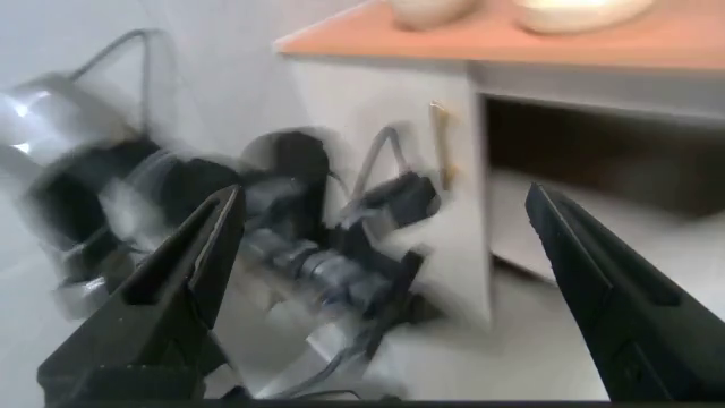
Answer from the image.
From the viewpoint of this photo, the point at <152, 118> is 666 millimeters away.
The camera depth at the point at <279, 78> is 774 millimeters.
From the lens, the point at <231, 122> is about 753 millimeters away.
The point at <223, 23> sits 676 millimeters from the camera.
